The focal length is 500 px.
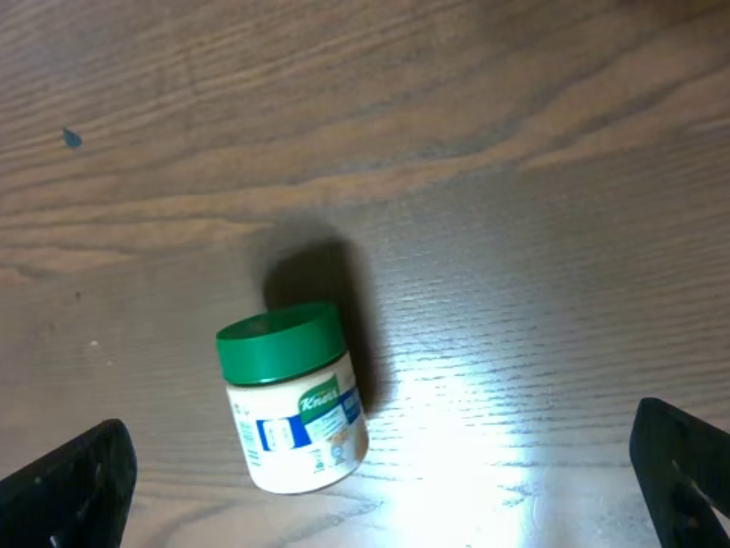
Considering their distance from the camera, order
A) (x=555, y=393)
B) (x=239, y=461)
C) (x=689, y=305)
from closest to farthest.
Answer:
(x=689, y=305) < (x=555, y=393) < (x=239, y=461)

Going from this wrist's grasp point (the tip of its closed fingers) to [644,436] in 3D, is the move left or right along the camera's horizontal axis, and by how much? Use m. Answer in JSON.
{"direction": "right", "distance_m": 0.051}

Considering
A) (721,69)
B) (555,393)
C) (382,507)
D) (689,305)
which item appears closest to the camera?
(721,69)

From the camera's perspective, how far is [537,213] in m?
0.245

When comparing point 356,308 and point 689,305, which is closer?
point 689,305

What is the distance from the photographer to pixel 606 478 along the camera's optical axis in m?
0.261

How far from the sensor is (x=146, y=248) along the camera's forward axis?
31.7cm

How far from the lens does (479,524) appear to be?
289mm

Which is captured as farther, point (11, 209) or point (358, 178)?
point (11, 209)

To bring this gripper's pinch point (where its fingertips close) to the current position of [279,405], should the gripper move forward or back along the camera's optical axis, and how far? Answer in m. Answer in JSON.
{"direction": "forward", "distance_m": 0.135}

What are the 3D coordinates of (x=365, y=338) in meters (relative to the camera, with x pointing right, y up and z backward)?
(0.001, -0.037, -0.286)

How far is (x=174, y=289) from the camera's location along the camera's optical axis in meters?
0.317

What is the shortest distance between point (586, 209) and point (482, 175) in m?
0.052

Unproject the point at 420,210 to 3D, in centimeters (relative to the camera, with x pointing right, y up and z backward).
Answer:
(3.0, 3.4, -26.2)

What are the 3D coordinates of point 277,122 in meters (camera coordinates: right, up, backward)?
(-0.049, 0.084, -0.275)

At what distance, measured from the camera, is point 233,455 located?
0.331m

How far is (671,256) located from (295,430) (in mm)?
195

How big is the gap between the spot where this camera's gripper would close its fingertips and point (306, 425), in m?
0.143

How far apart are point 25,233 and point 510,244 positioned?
12.82 inches

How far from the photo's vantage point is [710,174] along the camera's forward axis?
22.0 centimetres

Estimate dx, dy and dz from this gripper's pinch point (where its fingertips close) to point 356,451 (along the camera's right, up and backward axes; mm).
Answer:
(-5, -53, -150)

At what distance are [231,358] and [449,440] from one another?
133 millimetres

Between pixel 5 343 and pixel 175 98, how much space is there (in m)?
0.237

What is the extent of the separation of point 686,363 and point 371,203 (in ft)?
0.581

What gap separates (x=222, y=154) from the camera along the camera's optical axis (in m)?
0.289

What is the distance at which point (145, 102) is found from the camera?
296 mm

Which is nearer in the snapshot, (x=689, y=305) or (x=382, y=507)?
(x=689, y=305)
